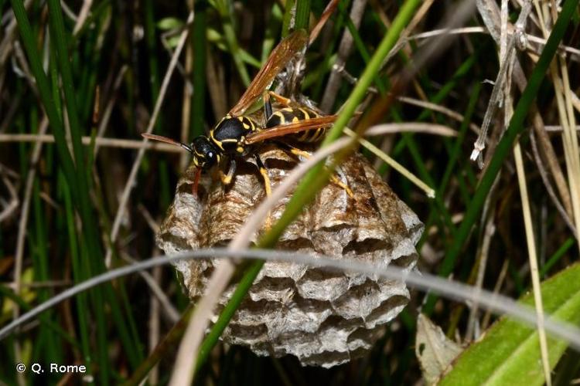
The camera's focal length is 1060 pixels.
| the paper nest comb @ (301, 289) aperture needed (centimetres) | 3.0 |
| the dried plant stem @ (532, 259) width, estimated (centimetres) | 0.1 |
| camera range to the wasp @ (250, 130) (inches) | 5.1 |
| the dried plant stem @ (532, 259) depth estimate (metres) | 0.131 |
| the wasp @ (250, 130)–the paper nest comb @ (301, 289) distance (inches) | 0.8 |
